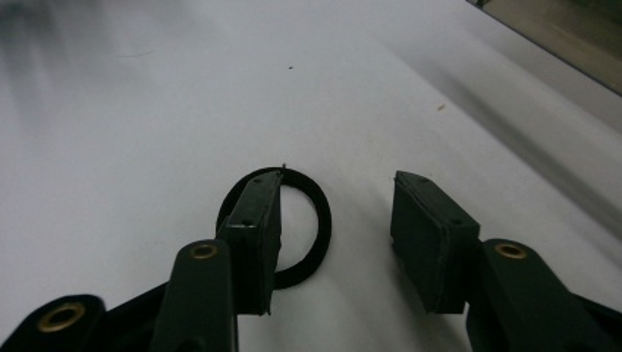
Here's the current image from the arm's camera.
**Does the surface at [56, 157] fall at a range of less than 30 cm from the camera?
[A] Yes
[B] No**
[A]

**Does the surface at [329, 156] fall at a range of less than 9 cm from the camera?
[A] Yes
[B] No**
[B]

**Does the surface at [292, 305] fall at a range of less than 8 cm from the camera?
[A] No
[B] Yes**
[A]

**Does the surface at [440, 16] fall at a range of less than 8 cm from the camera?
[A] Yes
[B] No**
[B]

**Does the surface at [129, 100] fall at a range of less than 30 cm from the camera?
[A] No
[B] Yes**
[B]

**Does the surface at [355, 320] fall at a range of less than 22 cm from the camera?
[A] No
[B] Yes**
[B]

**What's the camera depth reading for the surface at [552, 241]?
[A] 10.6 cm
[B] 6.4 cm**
[A]

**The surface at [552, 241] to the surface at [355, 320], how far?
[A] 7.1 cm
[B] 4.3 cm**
[A]

